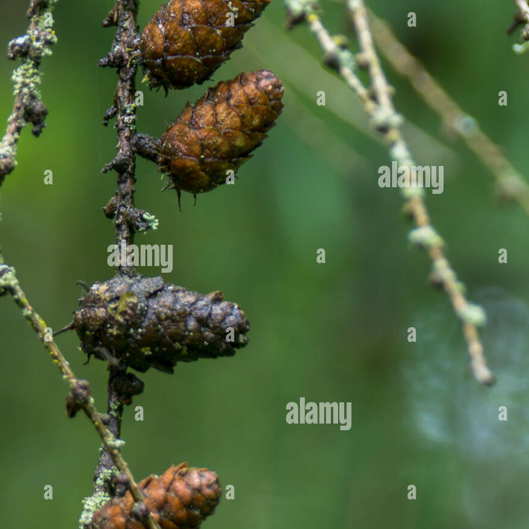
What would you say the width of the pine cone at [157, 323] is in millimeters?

17 mm

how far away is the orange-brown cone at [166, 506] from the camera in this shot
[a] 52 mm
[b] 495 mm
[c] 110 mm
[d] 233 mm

d

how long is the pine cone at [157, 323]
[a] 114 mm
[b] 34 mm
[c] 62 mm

b

